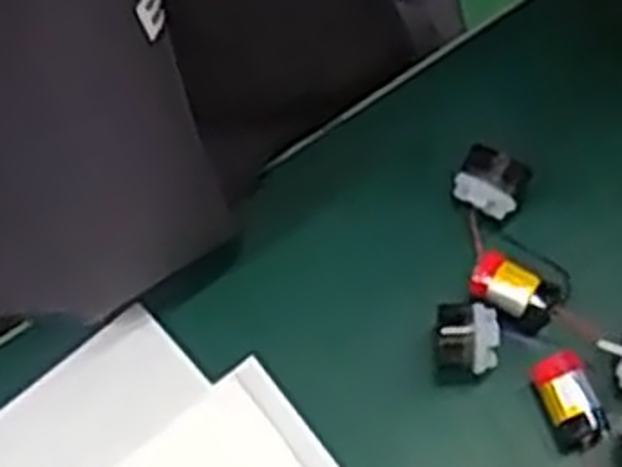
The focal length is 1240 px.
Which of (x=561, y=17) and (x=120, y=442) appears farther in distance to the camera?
(x=561, y=17)

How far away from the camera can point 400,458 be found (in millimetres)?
374

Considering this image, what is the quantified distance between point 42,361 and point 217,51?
0.371 ft

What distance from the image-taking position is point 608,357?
0.37 metres

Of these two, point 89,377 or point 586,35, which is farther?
point 586,35

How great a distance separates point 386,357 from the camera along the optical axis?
0.39m

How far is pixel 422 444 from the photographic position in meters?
0.37

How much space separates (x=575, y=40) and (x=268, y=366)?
16.4 centimetres

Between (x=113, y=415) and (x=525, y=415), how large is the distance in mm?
128

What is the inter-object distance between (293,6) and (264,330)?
0.10 m

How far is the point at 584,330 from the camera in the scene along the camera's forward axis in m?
0.38

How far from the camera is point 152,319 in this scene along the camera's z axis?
1.292 ft

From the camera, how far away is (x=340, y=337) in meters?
0.40

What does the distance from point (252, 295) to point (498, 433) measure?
0.09 metres

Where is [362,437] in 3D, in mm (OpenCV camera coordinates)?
(16, 63, 376)

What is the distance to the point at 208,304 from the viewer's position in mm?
398

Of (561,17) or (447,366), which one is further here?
(561,17)

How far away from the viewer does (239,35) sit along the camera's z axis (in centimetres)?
36.2

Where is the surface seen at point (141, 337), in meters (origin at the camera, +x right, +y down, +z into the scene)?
(-0.053, 0.033, 0.393)

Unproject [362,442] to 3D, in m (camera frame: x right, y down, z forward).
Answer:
(0.016, 0.064, 0.376)
